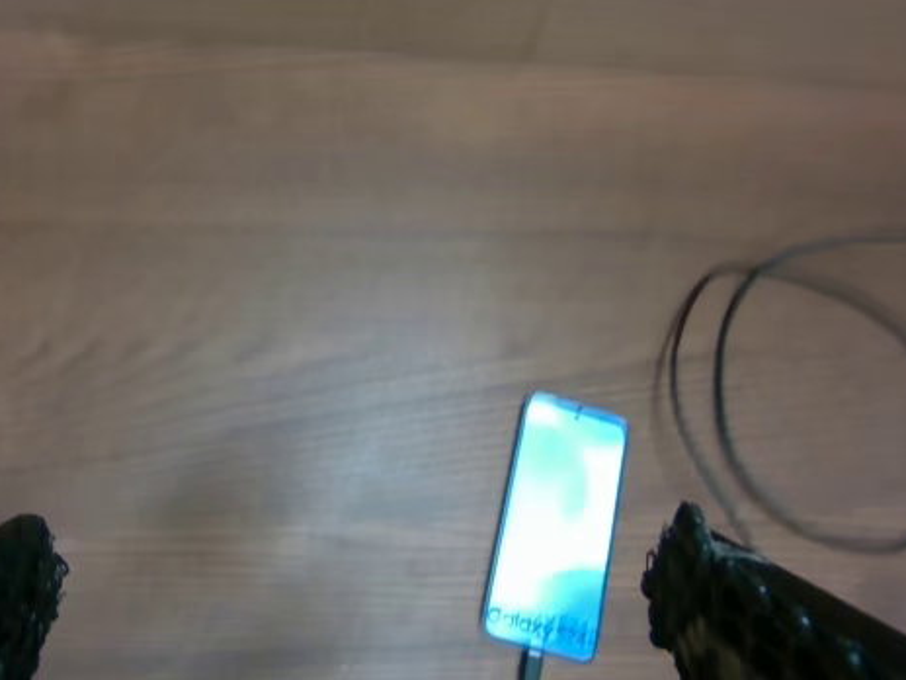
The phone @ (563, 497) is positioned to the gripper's right.
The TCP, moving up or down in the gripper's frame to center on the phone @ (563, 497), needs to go 8.5 in down.
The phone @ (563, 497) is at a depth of 16.7 in.
